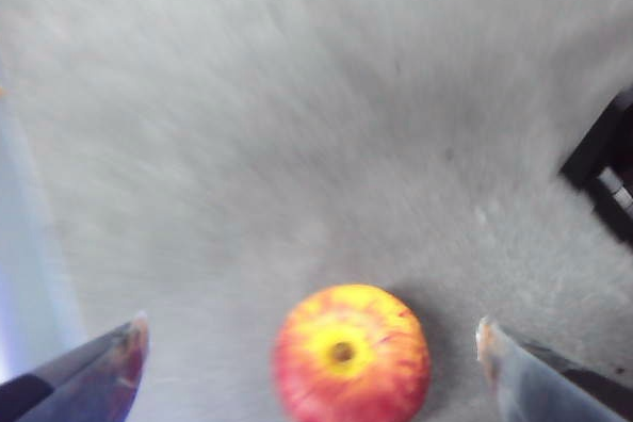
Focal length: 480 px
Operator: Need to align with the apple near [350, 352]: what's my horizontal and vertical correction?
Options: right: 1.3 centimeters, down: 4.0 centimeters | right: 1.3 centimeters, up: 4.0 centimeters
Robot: right: 1.3 centimeters, down: 4.0 centimeters
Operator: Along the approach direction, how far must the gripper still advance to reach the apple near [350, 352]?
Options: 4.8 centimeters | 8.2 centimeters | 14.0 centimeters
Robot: 4.8 centimeters
